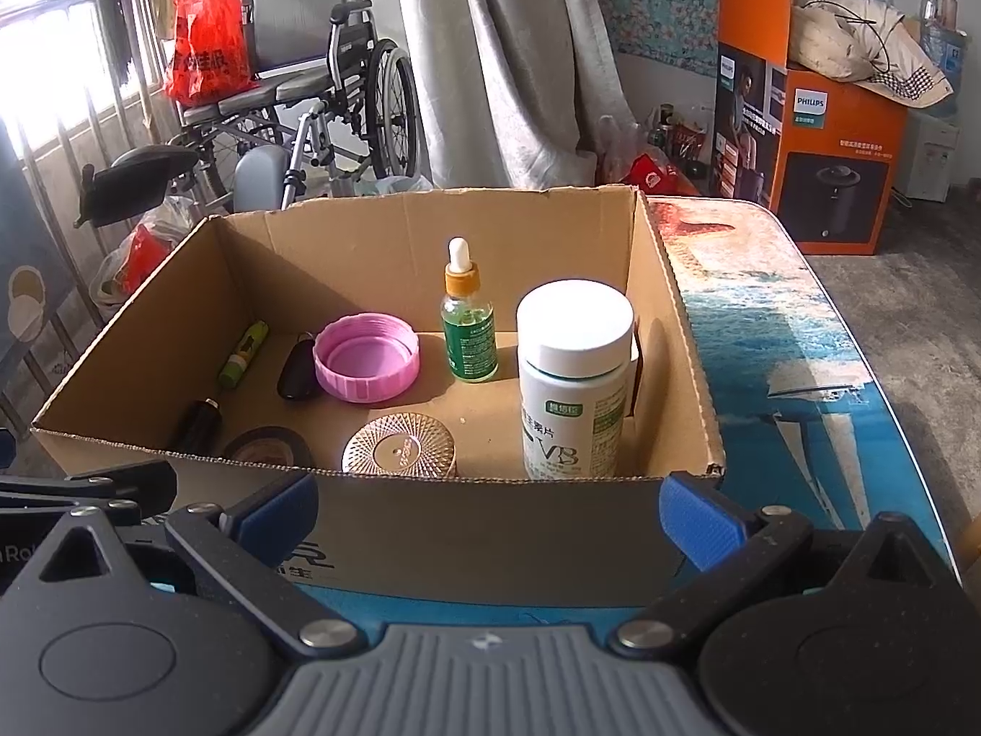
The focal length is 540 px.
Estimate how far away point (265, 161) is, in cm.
106.2
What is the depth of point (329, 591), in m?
0.251
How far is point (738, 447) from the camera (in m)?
0.305
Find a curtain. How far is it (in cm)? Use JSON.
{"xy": [516, 54], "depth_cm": 116.3}
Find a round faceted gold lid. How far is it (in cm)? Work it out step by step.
Pixel: (400, 445)
Opposite edges: (347, 442), (455, 446)
Apparent size = sqrt((455 - 347)^2 + (446 - 442)^2) = 108 px
Real size ≈ 5.7 cm
Distance from the camera = focal length * real size / apparent size = 540 * 5.7 / 108 = 28.5 cm
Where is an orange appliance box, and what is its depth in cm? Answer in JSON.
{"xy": [819, 125], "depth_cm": 109.6}
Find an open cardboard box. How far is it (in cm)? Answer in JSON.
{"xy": [479, 528], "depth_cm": 18.4}
